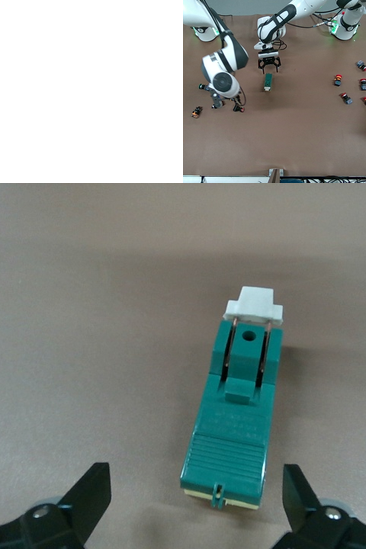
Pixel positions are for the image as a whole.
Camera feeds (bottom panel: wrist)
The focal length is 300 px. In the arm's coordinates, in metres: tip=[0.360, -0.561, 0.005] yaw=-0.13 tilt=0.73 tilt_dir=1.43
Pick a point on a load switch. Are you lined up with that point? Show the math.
Load switch: pixel (236, 419)
Going straight down, the gripper lands at: (196, 481)
Gap right in the image: about 0.022 m
Gap up in the image: about 0.029 m
Image right, in the arm's axes = (cos(yaw), sin(yaw)) = (cos(-0.13), sin(-0.13)) = (0.992, -0.130)
Image up, in the arm's axes = (-sin(yaw), cos(yaw)) = (0.130, 0.992)
Move = gap right * image right + gap up * image up = 0.022 * (0.992, -0.130) + 0.029 * (0.130, 0.992) = (0.026, 0.026) m
Target = tip + move = (0.360, -0.561) + (0.026, 0.026) = (0.386, -0.535) m
Length of the move = sqrt(0.026^2 + 0.026^2) = 0.037 m
Lined up (within 0.02 m)? 0.037 >= 0.02, so no
